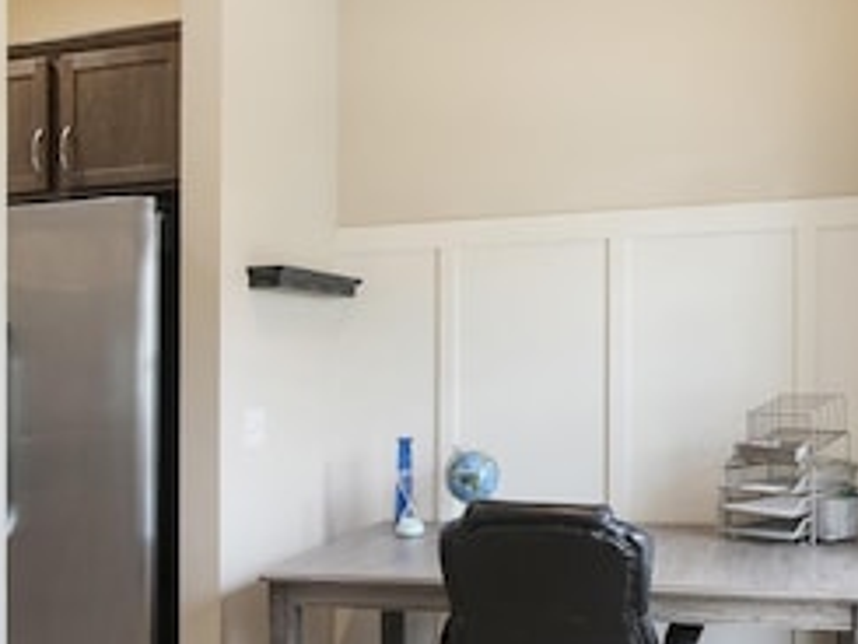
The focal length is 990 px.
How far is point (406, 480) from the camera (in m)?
3.303
